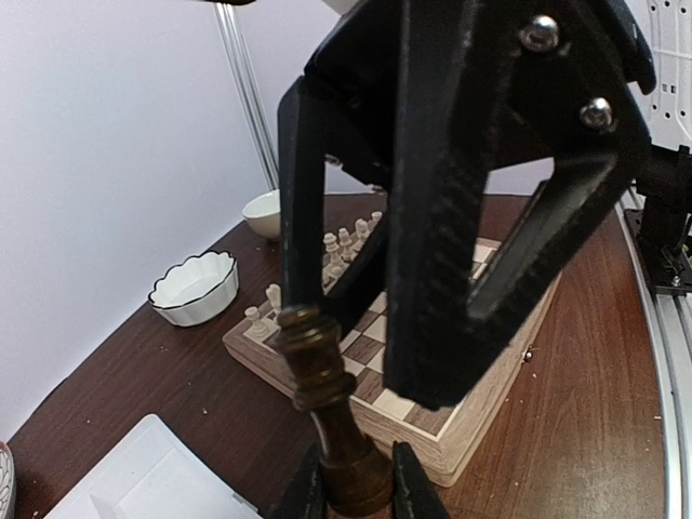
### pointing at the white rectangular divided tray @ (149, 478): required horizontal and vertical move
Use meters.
left: 0.19, down: 0.20

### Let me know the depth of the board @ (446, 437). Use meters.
0.24

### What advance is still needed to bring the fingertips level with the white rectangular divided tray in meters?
0.10

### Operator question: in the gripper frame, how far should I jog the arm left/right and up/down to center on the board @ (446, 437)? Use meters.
right: 0.06, down: 0.12

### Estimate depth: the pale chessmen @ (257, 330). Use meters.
0.38

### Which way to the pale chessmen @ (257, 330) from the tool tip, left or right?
left

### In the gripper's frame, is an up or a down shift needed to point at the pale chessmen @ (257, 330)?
down

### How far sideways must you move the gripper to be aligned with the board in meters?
right: 0.06

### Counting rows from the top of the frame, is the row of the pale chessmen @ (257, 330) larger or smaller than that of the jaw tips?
smaller

